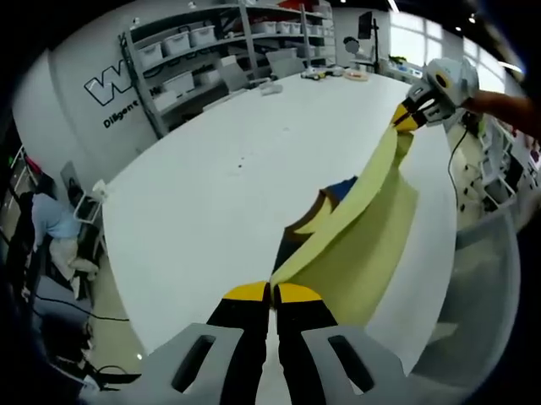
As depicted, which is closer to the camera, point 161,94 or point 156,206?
point 156,206

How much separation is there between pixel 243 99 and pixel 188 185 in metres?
0.686

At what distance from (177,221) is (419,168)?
0.676 meters

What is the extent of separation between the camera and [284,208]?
370mm

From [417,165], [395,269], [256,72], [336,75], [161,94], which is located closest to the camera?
[395,269]

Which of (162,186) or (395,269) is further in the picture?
(162,186)

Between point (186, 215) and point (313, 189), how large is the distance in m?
0.304

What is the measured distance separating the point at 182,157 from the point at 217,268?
455mm

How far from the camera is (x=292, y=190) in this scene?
40.0 centimetres

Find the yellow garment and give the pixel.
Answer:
[355,245]

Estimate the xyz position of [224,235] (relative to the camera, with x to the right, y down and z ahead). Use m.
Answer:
(-0.099, 0.068, 0.347)

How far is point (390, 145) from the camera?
21.3 cm

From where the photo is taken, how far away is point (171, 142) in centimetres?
68.9

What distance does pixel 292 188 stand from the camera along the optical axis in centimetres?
40.4

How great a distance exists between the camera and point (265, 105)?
77.9cm

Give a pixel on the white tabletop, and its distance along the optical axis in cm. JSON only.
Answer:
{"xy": [210, 193], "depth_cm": 43.1}

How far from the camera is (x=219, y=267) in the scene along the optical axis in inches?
12.02

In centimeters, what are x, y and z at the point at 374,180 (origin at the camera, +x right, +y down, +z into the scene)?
(11.7, -2.5, 18.3)

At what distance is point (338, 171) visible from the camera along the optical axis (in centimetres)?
41.9
